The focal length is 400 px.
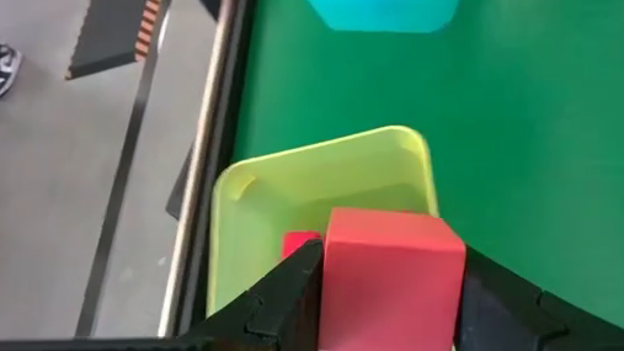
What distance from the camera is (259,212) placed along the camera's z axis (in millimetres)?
269

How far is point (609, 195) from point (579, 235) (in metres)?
0.030

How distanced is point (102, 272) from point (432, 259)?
166.3 cm

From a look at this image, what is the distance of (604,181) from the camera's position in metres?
0.219

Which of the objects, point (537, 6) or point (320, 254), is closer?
point (320, 254)

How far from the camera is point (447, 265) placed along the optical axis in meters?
0.083

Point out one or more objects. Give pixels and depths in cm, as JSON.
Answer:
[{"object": "red cube", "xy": [394, 288], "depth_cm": 8.4}]

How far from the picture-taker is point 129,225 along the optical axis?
1539 millimetres

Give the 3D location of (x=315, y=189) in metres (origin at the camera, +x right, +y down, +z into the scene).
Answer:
(0.003, 0.009, 0.267)

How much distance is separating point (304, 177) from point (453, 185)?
0.098 meters

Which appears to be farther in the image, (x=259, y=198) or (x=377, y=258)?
(x=259, y=198)

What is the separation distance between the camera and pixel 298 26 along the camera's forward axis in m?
0.367

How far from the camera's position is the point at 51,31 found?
2278mm

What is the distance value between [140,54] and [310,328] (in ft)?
6.644

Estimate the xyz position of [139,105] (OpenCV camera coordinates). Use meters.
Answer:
(-0.728, -0.297, 1.770)

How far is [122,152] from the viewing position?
1.704m

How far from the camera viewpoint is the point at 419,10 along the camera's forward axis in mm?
286

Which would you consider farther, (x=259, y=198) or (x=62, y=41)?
(x=62, y=41)
